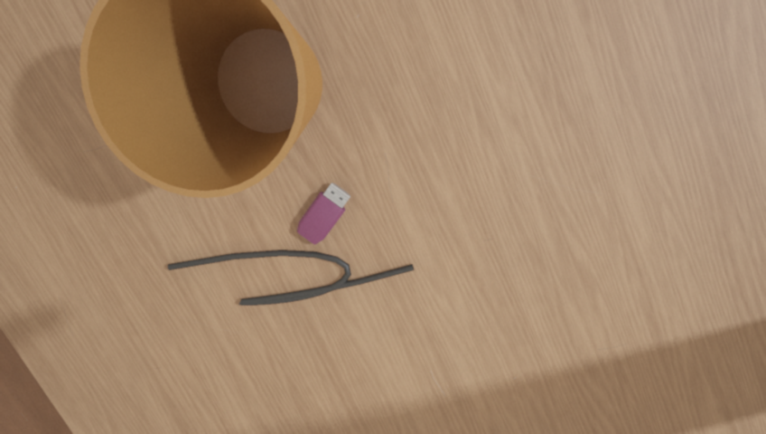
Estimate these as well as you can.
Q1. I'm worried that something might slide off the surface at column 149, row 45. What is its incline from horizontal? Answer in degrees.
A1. About 82°.

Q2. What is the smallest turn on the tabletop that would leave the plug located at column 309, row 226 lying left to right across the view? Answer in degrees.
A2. About 54°.

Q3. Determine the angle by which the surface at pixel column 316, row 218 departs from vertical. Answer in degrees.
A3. About 90°.

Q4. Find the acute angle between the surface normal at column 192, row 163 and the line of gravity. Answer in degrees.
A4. About 82°.

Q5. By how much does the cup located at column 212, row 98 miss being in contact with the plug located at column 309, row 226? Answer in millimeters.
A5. About 36 millimetres.

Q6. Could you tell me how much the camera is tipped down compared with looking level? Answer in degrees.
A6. About 74°.

